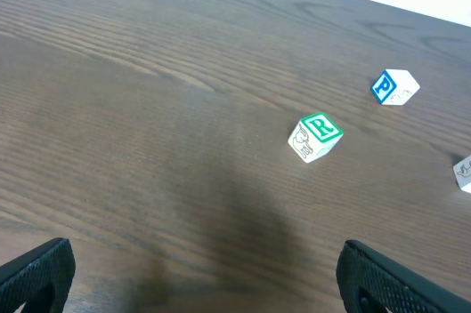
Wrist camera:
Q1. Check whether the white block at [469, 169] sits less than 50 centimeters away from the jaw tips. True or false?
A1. true

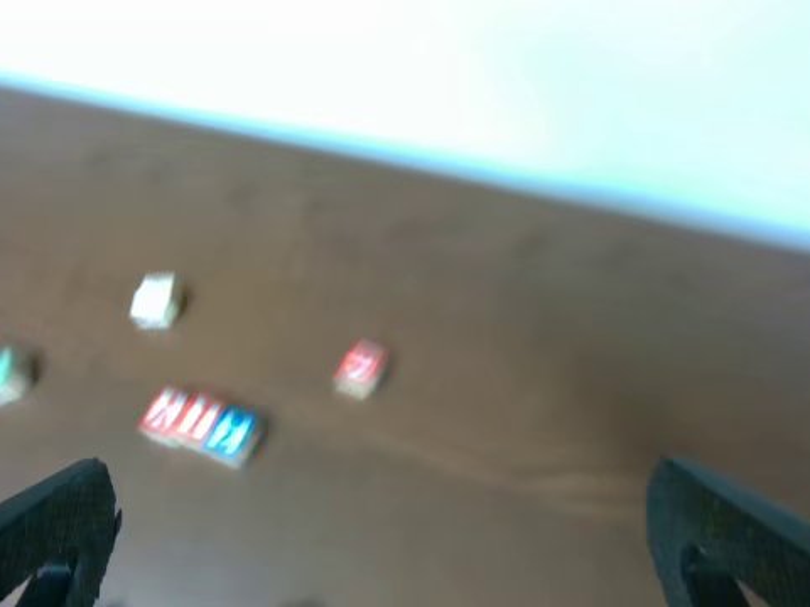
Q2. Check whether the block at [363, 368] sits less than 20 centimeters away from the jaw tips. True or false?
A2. false

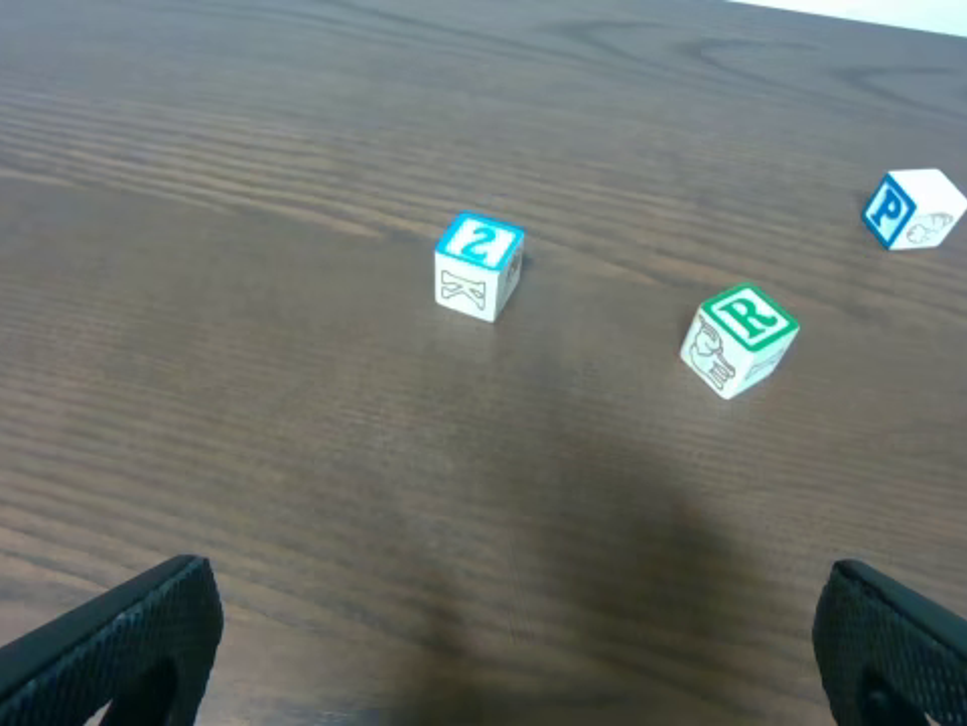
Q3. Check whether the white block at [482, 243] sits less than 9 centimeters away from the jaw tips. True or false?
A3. false

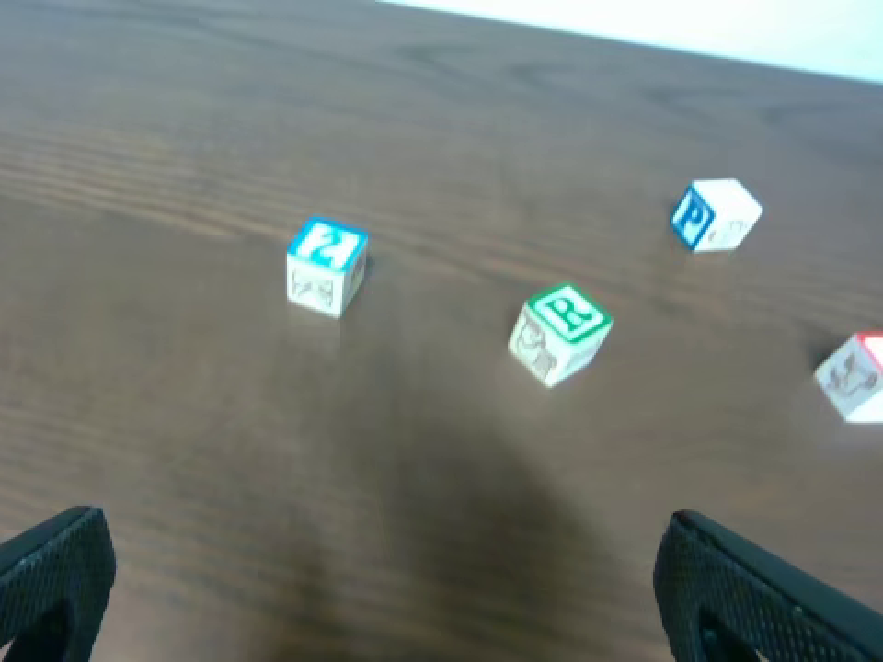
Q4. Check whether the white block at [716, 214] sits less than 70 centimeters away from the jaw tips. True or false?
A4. true

